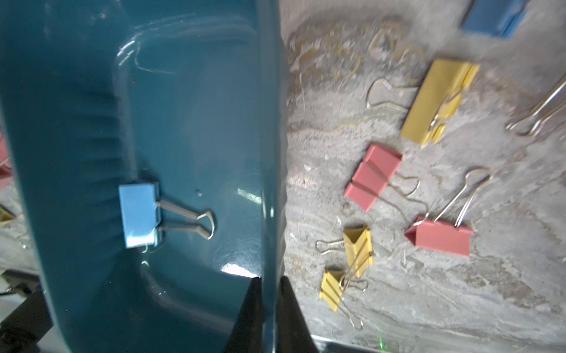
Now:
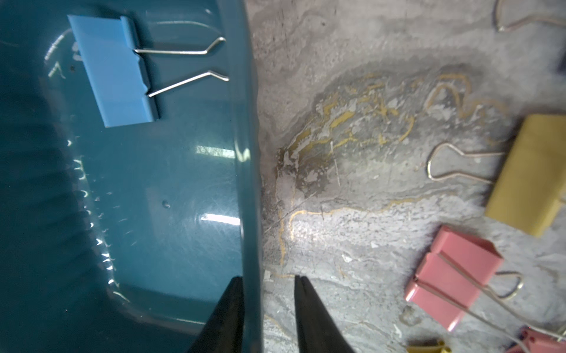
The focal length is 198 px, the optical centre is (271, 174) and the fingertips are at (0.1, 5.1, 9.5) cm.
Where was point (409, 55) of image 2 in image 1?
[361, 3]
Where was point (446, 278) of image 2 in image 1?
[371, 179]
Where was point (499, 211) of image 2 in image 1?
[407, 131]
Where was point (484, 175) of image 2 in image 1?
[404, 106]
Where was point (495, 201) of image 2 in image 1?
[406, 124]
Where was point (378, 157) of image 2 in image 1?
[333, 88]
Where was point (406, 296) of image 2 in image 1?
[345, 194]
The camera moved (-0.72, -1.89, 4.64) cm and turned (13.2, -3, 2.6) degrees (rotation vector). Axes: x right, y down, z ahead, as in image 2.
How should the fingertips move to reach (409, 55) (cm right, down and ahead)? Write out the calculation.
In image 1: (361, 3)
Lens distortion: small
Without the rotation = (361, 3) rotated by (-13.2, 3, -2.6) degrees = (353, 64)
Disparity in x = 353 - 409 = -56 px
Pixels from centre = 353 - 271 = 82 px
Depth = (focal length × move right - pixels from centre × move ahead) / disparity = (198 × (-0.72) - 82 × 4.64) / (-56) = (-142.56 - 380.48) / (-56) = -523.04 / (-56) = 9.3 cm
Right of the camera ≈ 6.5 cm
Down from the camera ≈ -5.3 cm
Offset = (right, down, depth) - fingertips = (6.5, -5.3, 9.3) - (0.1, 5.1, 9.5) = (6.4, -10.4, -0.2) cm
Is that point where the fingertips would close? no
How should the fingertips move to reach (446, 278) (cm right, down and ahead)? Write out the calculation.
In image 1: (371, 179)
Lens distortion: small
Without the rotation = (371, 179) rotated by (-13.2, 3, -2.6) degrees = (389, 221)
Disparity in x = 389 - 446 = -57 px
Pixels from centre = 389 - 271 = 118 px
Depth = (focal length × move right - pixels from centre × move ahead) / disparity = (198 × (-0.72) - 118 × 4.64) / (-57) = (-142.56 - 547.52) / (-57) = -690.08 / (-57) = 12.1 cm
Right of the camera ≈ 10.7 cm
Down from the camera ≈ 6.0 cm
Offset = (right, down, depth) - fingertips = (10.7, 6.0, 12.1) - (0.1, 5.1, 9.5) = (10.6, 0.9, 2.6) cm
Is that point where the fingertips would close? no
